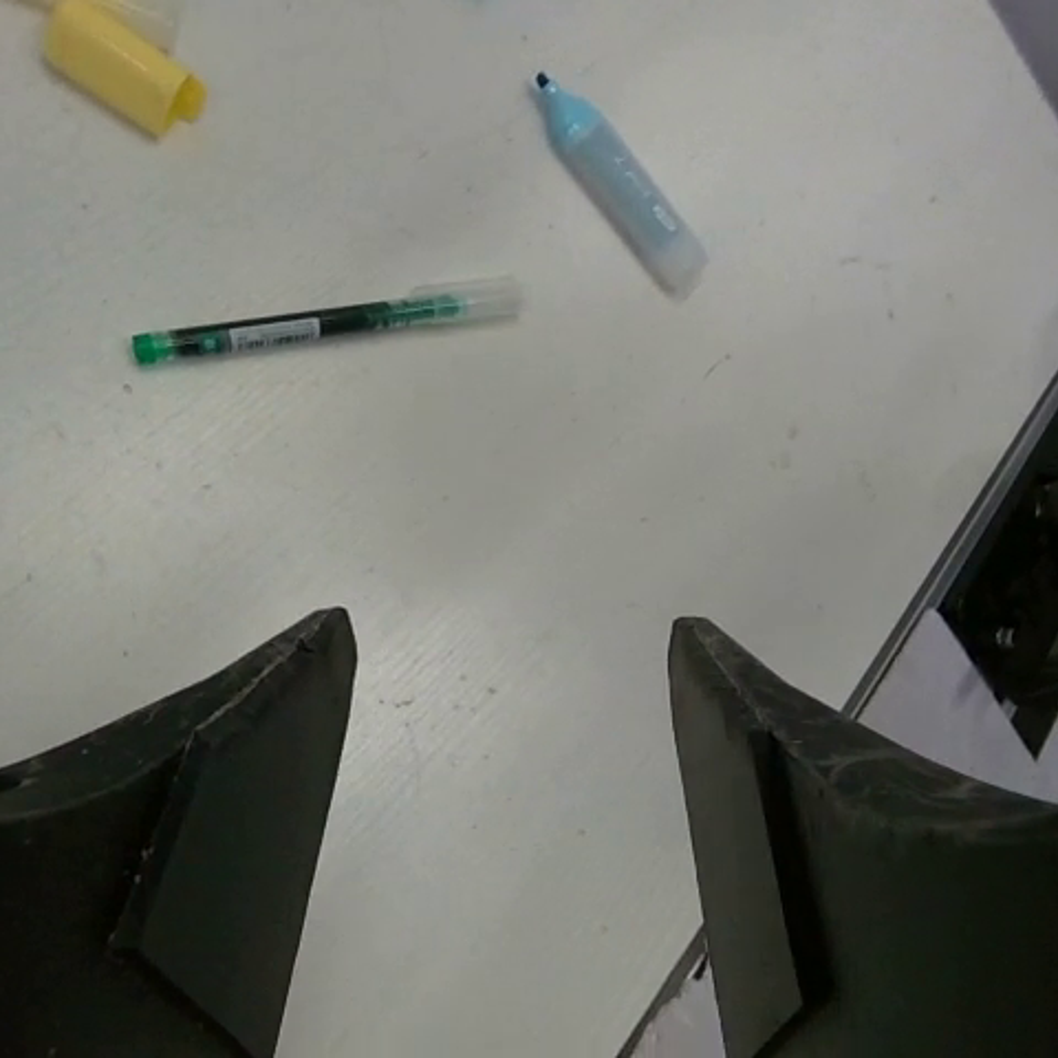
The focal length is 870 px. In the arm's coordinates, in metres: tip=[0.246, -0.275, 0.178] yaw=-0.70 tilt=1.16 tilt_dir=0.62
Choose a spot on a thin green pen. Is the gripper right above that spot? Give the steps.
Thin green pen: pixel (490, 298)
Where the gripper would land: (293, 674)
Error right in the image ≈ 0.065 m
Error up in the image ≈ 0.145 m
Image right, in the arm's axes = (cos(yaw), sin(yaw)) = (cos(-0.70), sin(-0.70)) = (0.765, -0.644)
Image up, in the arm's axes = (-sin(yaw), cos(yaw)) = (0.644, 0.765)
Move = error right × image right + error up × image up = 0.065 × (0.765, -0.644) + 0.145 × (0.644, 0.765) = (0.143, 0.069) m
Target = tip + move = (0.246, -0.275) + (0.143, 0.069) = (0.389, -0.206) m
Length of the move = √(0.143² + 0.069²) = 0.159 m
Lined up (within 0.02 m)? 0.159 ≥ 0.02, so no
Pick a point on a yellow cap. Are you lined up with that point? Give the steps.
Yellow cap: pixel (93, 49)
Where the gripper would land: (293, 674)
Error right in the image ≈ -0.079 m
Error up in the image ≈ 0.185 m
Image right, in the arm's axes = (cos(yaw), sin(yaw)) = (cos(-0.70), sin(-0.70)) = (0.765, -0.644)
Image up, in the arm's axes = (-sin(yaw), cos(yaw)) = (0.644, 0.765)
Move = error right × image right + error up × image up = -0.079 × (0.765, -0.644) + 0.185 × (0.644, 0.765) = (0.059, 0.192) m
Target = tip + move = (0.246, -0.275) + (0.059, 0.192) = (0.305, -0.083) m
Length of the move = √(0.059² + 0.192²) = 0.201 m
Lined up (within 0.02 m)? 0.201 ≥ 0.02, so no
